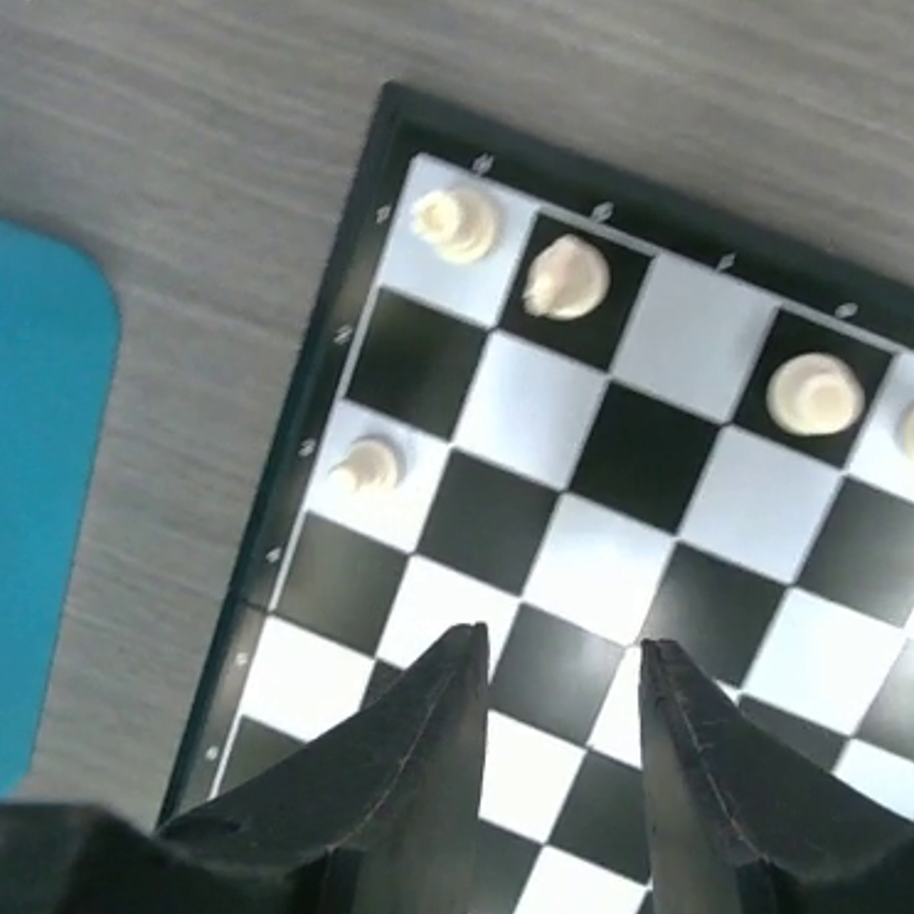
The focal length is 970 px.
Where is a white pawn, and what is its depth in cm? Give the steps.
Location: (457, 220)
Opposite edges: (412, 225), (496, 225)
Size in pixels = 496 - 412 = 84 px
True size ≈ 2.0 cm
Depth = focal length × true size / size in pixels = 970 × 2.0 / 84 = 23.1 cm
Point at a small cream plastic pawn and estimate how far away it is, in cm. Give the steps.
Location: (811, 395)
Opposite edges: (767, 394), (863, 394)
Size in pixels = 863 - 767 = 96 px
True size ≈ 2.3 cm
Depth = focal length × true size / size in pixels = 970 × 2.3 / 96 = 23.2 cm
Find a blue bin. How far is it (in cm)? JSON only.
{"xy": [13, 363], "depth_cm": 23.2}
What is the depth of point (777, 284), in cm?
23.1
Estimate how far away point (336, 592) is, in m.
0.264
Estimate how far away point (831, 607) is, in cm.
24.7
